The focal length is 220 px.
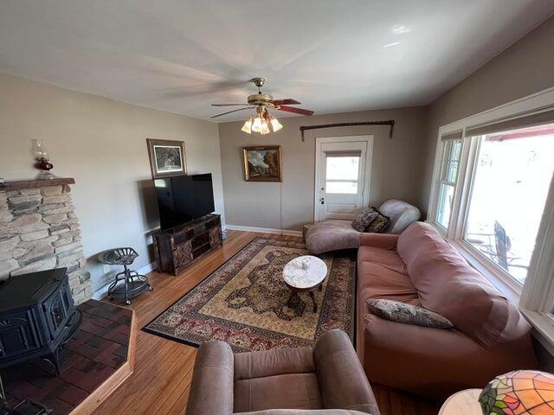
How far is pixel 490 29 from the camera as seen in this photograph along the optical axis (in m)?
1.40

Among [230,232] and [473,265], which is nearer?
[473,265]

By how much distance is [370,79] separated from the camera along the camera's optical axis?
231cm

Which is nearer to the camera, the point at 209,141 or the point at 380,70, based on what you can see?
the point at 380,70

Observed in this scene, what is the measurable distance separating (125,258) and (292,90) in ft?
9.08

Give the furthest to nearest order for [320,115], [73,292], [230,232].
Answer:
[230,232] → [320,115] → [73,292]

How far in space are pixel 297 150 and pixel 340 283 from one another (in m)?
2.62

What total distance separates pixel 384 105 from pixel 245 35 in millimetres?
2856

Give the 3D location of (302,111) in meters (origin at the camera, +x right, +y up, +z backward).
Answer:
(0.29, 1.07, -2.49)

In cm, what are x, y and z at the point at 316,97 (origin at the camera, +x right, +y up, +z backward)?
(52, 144, -292)

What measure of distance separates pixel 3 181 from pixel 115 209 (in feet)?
3.41

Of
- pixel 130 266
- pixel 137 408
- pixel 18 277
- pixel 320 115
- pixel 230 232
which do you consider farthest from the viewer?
pixel 230 232

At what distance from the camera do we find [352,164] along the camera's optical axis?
415 cm

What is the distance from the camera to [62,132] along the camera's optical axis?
2.32 m

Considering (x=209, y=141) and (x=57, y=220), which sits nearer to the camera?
(x=57, y=220)

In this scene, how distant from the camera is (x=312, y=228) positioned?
3.99 m

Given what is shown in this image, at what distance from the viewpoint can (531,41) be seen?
1428mm

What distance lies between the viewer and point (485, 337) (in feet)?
4.24

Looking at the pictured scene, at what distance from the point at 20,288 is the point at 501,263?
3.86 meters

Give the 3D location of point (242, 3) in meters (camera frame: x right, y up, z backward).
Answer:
(-0.17, 1.04, -1.13)

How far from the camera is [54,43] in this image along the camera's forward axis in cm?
146

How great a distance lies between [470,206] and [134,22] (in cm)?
323

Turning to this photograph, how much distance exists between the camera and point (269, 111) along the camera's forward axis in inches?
144
